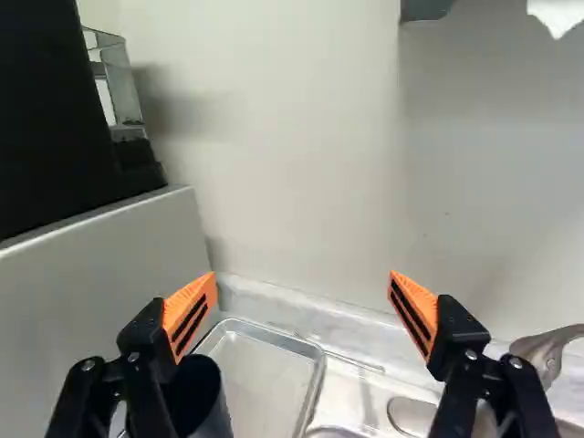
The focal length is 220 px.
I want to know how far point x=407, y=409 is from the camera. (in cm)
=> 34.1 cm from the camera.
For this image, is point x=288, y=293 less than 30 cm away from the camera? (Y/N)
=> N
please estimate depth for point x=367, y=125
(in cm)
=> 29.6 cm from the camera.
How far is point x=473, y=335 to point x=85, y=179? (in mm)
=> It comes to 367 mm.
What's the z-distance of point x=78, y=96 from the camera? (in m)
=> Maybe 0.229 m.
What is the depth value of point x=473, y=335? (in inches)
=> Depth: 3.9 in.
